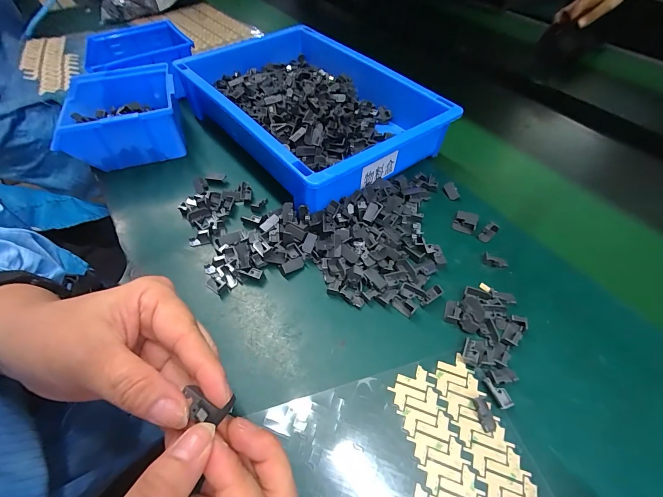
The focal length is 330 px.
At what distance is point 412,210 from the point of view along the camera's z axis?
1.134ft

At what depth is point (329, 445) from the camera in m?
0.223

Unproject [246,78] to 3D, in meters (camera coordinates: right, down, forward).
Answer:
(-0.111, -0.223, 0.428)

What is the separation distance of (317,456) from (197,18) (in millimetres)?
754

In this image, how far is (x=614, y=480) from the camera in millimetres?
207

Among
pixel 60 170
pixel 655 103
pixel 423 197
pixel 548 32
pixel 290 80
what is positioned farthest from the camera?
pixel 60 170

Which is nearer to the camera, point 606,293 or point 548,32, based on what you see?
point 606,293

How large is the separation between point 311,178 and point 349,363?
15.8cm

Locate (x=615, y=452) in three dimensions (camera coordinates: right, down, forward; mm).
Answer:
(188, 135, 218)

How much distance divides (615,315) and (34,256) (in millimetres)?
467

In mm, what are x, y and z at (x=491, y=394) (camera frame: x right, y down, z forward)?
(117, 107, 240)

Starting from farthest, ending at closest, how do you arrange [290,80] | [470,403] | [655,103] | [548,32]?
1. [548,32]
2. [655,103]
3. [290,80]
4. [470,403]

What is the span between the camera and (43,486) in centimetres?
19.7

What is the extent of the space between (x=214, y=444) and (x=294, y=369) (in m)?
0.118

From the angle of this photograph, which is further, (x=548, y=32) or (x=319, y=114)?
(x=548, y=32)

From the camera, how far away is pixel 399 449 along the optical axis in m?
0.221

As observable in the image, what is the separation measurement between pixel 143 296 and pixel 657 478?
32.7 centimetres

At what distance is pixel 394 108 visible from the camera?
1.413 feet

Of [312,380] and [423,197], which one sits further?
[423,197]

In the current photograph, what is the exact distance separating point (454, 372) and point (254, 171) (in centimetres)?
30.0

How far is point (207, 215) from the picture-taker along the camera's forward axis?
343mm

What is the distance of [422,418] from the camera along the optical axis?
23.2cm

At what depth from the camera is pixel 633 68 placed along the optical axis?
57.5 centimetres
